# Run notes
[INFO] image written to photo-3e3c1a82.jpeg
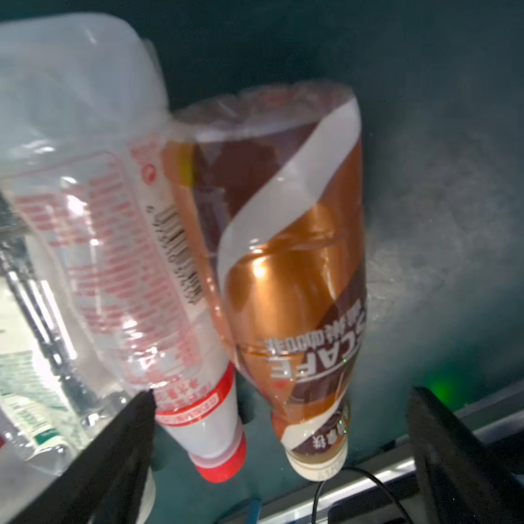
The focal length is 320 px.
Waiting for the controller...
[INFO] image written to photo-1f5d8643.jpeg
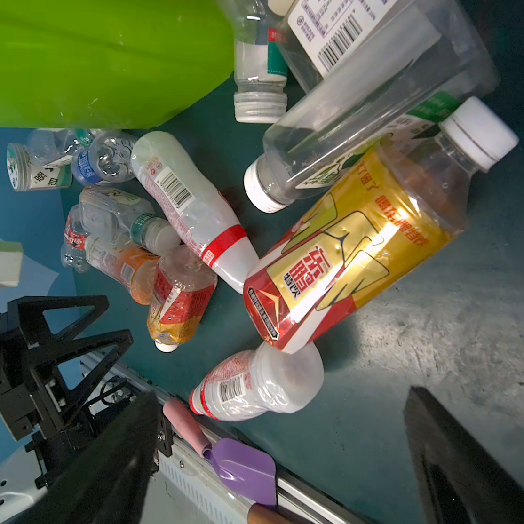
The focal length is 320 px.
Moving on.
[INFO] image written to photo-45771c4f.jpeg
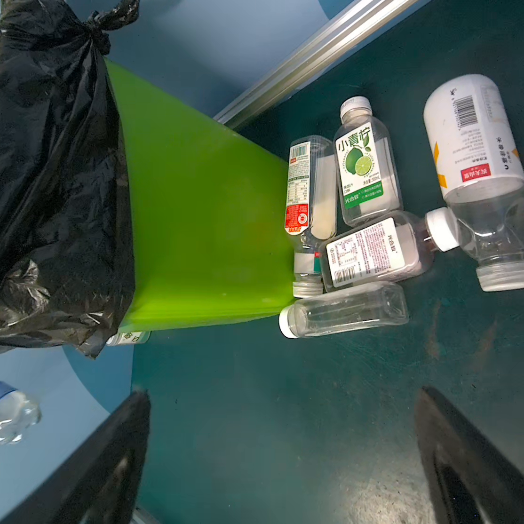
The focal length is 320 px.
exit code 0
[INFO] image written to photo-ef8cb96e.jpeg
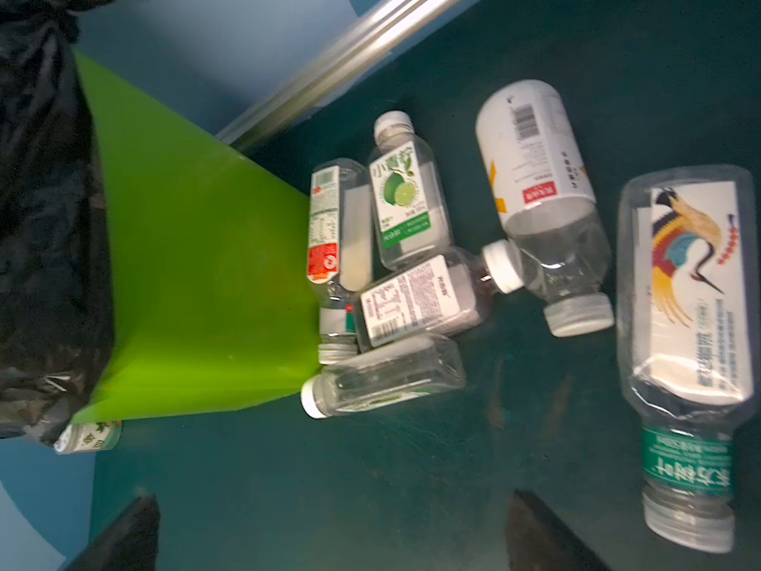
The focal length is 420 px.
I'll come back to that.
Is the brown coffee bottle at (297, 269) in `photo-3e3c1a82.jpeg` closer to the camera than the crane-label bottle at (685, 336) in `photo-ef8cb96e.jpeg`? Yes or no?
yes

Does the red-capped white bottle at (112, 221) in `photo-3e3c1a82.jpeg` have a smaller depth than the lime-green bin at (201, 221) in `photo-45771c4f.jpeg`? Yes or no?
yes

